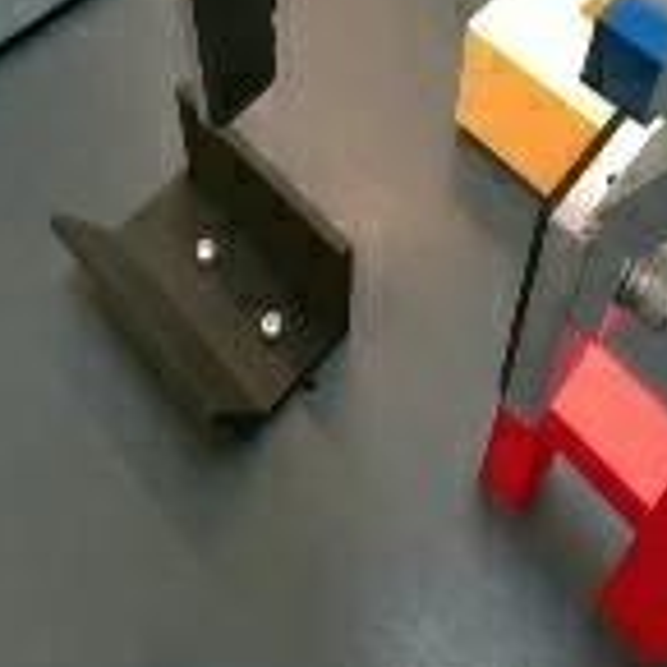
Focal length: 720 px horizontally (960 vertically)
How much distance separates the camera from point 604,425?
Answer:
Roughly 25.9 cm.
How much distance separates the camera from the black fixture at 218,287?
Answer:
Roughly 36.2 cm.
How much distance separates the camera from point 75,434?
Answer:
Roughly 33.4 cm.
